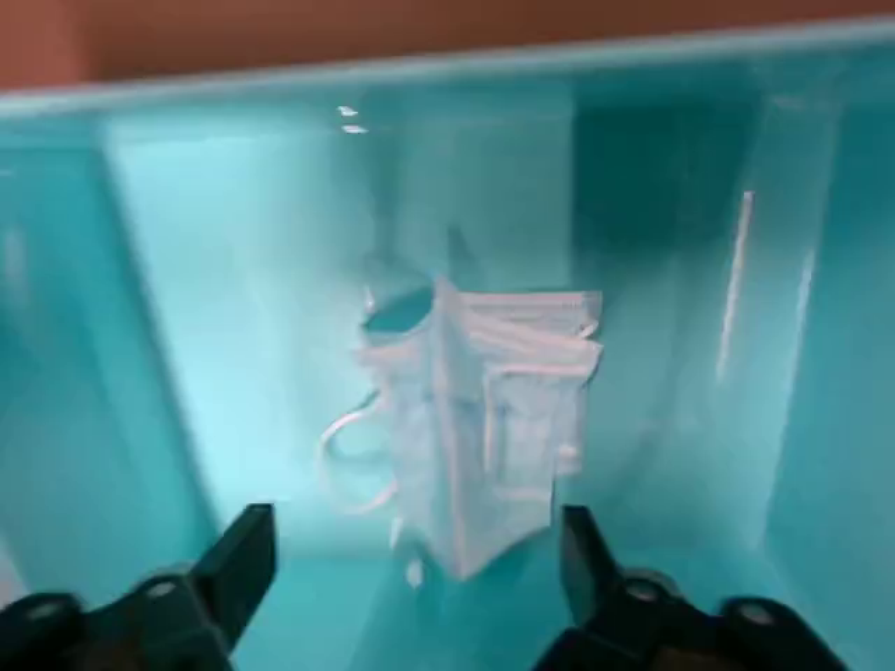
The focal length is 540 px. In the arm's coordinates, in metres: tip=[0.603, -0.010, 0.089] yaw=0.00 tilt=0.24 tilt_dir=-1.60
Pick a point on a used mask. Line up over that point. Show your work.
Used mask: pixel (469, 418)
Spot straight below the gripper: (434, 398)
Offset right in the picture ≈ 0.015 m
Offset up in the picture ≈ -0.011 m
Picture right, in the arm's axes = (cos(yaw), sin(yaw)) = (cos(0.00), sin(0.00)) = (1.000, 0.000)
Picture up, in the arm's axes = (-sin(yaw), cos(yaw)) = (0.000, 1.000)
Move = offset right · picture right + offset up · picture up = 0.015 · (1.000, 0.000) + (-0.011) · (0.000, 1.000) = (0.015, -0.011) m
New position = tip + move = (0.603, -0.010) + (0.015, -0.011) = (0.618, -0.021) m
Length of the move = √(0.015² + (-0.011)²) = 0.019 m
Already lined up (within 0.02 m)? 0.019 < 0.02, so yes
